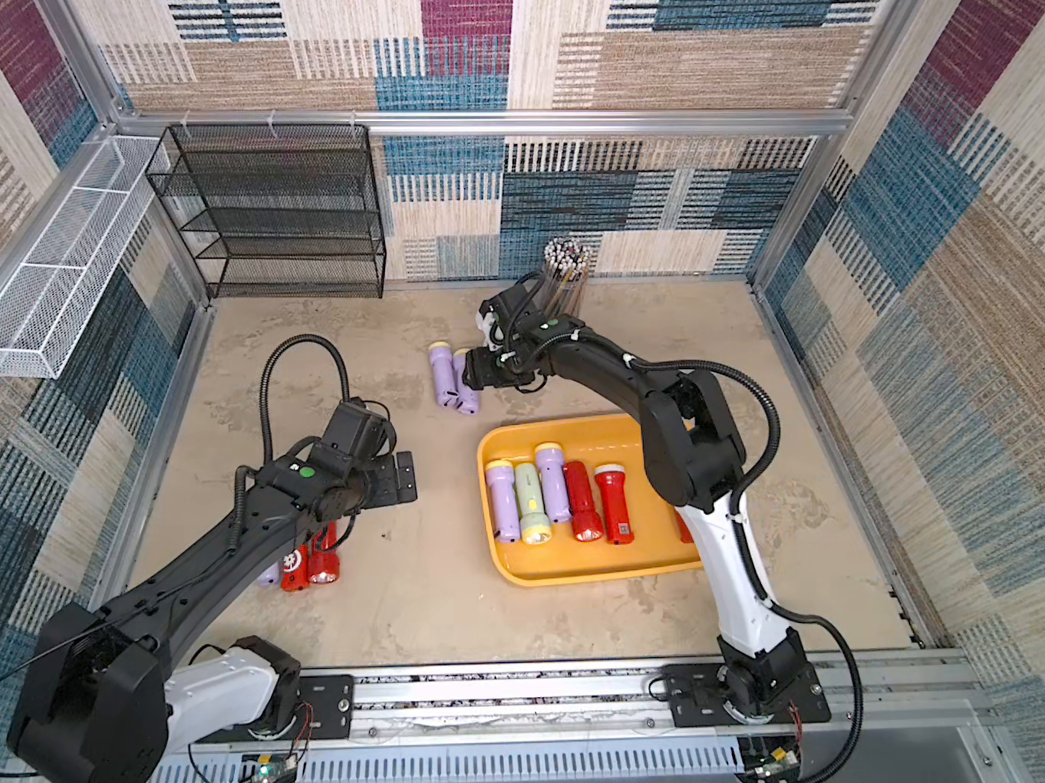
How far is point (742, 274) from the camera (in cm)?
126.0
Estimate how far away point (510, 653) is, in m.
0.792
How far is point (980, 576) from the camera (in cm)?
74.9
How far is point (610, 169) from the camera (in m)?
1.066
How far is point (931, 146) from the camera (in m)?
0.804
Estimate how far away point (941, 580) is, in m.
0.815
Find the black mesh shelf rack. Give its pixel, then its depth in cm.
(262, 205), 111.0 cm
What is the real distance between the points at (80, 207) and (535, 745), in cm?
97.5
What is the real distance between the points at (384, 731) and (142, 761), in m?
0.388
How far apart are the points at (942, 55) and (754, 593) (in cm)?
75.0
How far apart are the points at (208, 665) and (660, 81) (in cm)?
100.0
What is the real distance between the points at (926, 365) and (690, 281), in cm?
48.6
